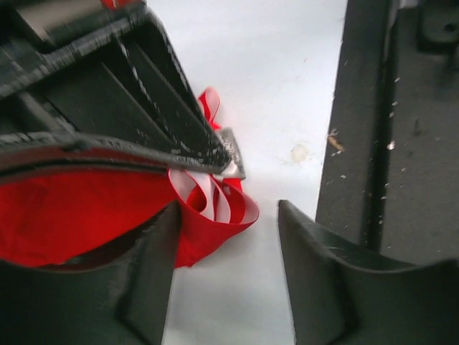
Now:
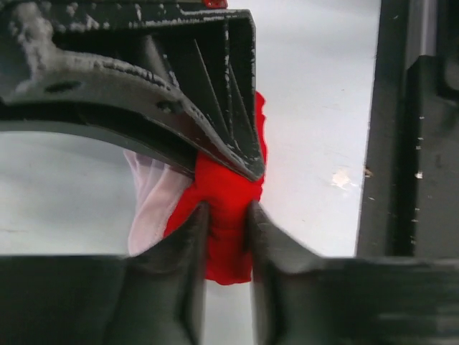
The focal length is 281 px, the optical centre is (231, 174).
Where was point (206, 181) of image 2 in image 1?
moved
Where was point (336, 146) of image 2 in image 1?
[295, 122]
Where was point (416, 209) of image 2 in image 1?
[386, 184]
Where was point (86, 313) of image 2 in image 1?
on the gripper
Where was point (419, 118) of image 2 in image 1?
[395, 80]
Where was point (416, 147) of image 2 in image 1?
[389, 115]
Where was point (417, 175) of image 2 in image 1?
[389, 146]
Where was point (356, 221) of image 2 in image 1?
[314, 201]
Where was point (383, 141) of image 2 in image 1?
[353, 111]
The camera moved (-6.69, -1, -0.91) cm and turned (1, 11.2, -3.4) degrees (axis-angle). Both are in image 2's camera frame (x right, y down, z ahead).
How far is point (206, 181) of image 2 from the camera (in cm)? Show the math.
Same point in image 1: it moved, so can't triangulate
Depth by eye ≈ 13.7 cm
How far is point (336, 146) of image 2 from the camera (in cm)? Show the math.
Same point in image 1: (295, 122)
Lens distortion: small
Without the rotation = (295, 122) rotated by (-1, -11.2, 3.4) degrees = (242, 130)
Parallax in x = 242 − 336 = -94 px
Pixels from centre = 242 − 231 = 11 px
Depth = (focal length × move right − pixels from centre × move ahead) / parallax = (281 × (-6.69) − 11 × (-0.91)) / (-94) = (-1879.89 − (-10.01)) / (-94) = -1869.88 / (-94) = 19.9 cm
